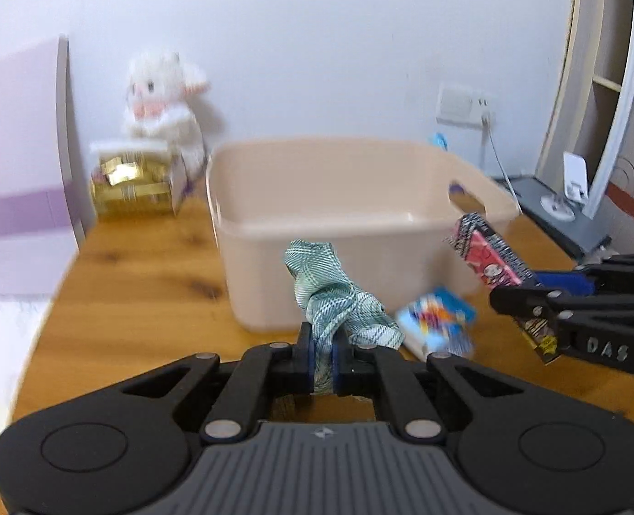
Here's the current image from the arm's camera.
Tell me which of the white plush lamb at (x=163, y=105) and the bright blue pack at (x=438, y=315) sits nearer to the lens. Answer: The bright blue pack.
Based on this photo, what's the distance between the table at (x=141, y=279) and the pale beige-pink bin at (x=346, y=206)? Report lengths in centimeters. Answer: 28.4 cm.
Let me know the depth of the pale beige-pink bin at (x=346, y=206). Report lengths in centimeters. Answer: 46.6 cm.
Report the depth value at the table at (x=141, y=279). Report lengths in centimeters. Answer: 35.3 cm.
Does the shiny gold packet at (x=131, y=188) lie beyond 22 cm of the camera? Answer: Yes.
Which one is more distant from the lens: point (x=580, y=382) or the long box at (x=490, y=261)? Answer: Point (x=580, y=382).
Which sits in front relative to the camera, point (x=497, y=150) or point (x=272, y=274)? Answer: Point (x=272, y=274).
